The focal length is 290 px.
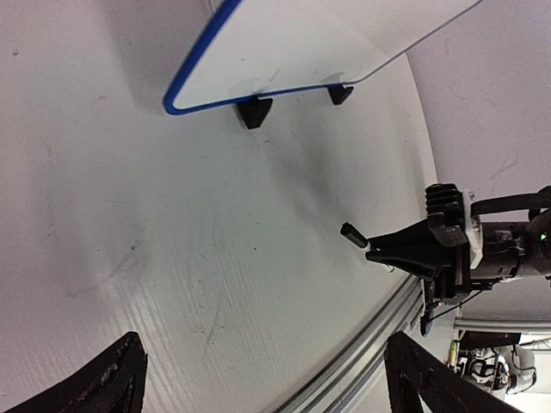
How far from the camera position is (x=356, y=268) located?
34.5 cm

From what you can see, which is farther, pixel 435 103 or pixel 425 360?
pixel 435 103

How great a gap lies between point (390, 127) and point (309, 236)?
0.970ft

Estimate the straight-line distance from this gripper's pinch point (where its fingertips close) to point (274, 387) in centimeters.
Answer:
18.8

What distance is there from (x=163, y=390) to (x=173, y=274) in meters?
0.087

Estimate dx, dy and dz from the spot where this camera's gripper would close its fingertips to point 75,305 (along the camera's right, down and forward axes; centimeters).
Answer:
(-11.5, 1.0, 4.7)

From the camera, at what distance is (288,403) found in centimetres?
24.6

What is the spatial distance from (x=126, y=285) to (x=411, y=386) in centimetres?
16.4

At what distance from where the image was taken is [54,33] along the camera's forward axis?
13.8 cm

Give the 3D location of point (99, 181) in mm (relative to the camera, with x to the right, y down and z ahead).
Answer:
(-104, -12, 161)

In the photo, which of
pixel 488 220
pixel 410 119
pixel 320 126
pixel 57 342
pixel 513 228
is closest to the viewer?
pixel 57 342

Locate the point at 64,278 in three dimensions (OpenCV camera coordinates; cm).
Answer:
(-11.9, 4.5, 13.9)

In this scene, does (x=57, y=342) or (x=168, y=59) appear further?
(x=168, y=59)

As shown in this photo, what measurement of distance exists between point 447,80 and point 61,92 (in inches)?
31.00

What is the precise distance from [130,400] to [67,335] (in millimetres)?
91

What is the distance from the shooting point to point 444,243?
0.204 metres

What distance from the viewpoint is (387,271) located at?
15.97 inches

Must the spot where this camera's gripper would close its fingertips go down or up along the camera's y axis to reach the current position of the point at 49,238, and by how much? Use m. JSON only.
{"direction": "up", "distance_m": 0.030}

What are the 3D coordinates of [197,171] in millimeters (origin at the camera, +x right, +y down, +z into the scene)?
(-52, -22, 211)

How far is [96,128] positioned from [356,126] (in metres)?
0.325

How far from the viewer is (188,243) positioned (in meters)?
0.199

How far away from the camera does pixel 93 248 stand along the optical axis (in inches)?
6.07

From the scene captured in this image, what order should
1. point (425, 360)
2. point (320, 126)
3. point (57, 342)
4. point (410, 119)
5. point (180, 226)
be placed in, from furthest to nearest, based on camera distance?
point (410, 119) > point (320, 126) > point (180, 226) > point (57, 342) > point (425, 360)

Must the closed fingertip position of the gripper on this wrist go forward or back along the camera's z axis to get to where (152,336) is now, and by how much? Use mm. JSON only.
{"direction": "forward", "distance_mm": 78}

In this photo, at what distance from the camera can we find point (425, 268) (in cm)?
26.5

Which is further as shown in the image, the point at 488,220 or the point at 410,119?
the point at 488,220

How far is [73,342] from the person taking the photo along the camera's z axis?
13.6 cm
